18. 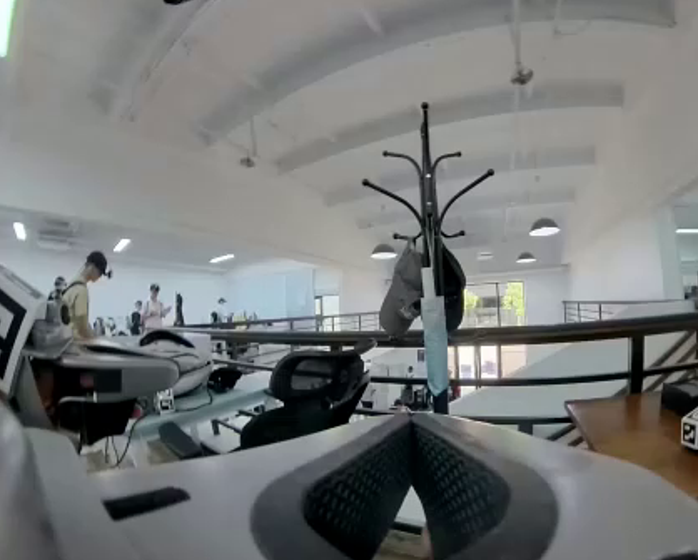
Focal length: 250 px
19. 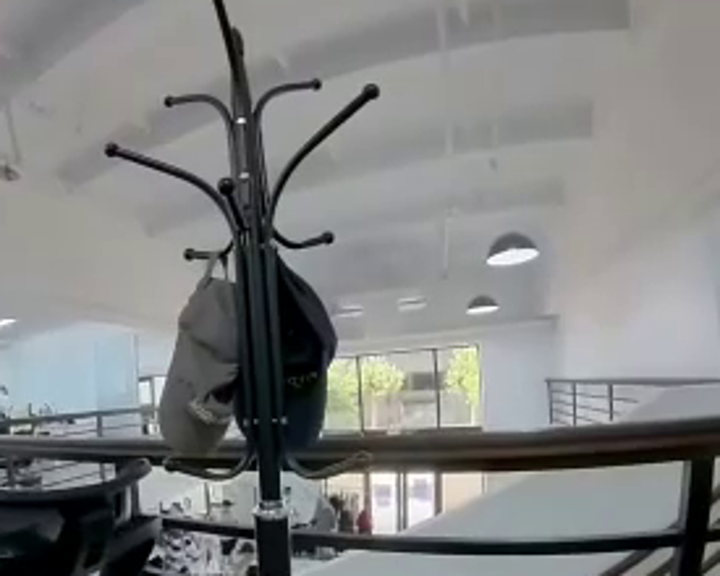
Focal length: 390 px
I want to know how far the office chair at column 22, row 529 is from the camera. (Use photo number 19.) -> 0.30 m.
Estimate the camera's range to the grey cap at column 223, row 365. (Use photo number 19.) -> 0.50 m.
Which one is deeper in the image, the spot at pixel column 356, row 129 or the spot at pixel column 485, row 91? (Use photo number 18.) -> The spot at pixel column 356, row 129.
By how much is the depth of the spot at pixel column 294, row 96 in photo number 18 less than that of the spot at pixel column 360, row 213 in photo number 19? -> 2.56 m.
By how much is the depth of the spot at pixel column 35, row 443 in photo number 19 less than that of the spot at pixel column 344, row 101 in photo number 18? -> 2.07 m.
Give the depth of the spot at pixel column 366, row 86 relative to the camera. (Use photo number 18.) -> 2.75 m.
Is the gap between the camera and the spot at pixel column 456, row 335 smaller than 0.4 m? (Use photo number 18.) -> No.
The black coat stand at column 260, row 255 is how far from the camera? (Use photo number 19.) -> 0.54 m.
